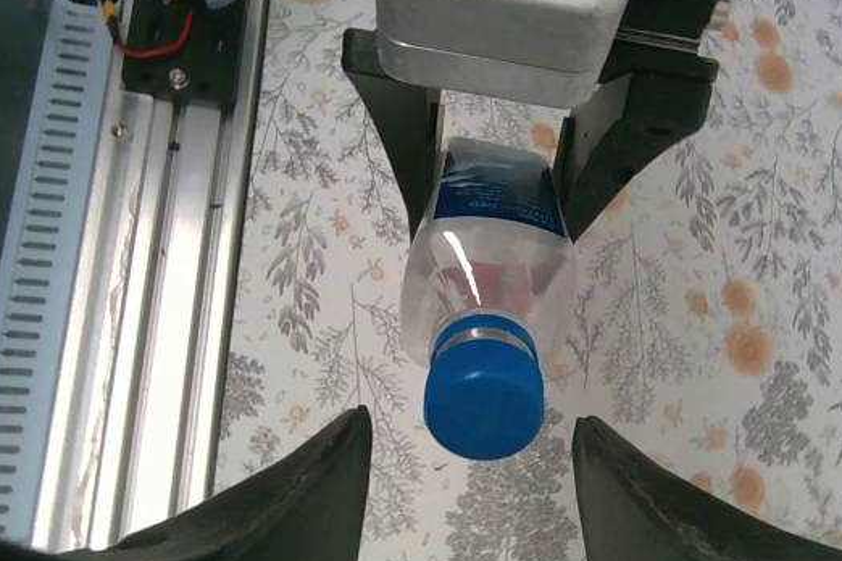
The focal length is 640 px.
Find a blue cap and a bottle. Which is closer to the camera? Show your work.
Blue cap: at (484, 403), depth ≈ 15.3 cm
Bottle: at (492, 260), depth ≈ 18.4 cm
Depths: 15.3 < 18.4
Answer: blue cap
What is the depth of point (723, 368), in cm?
48.5
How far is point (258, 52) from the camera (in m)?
0.446
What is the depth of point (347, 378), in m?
0.413
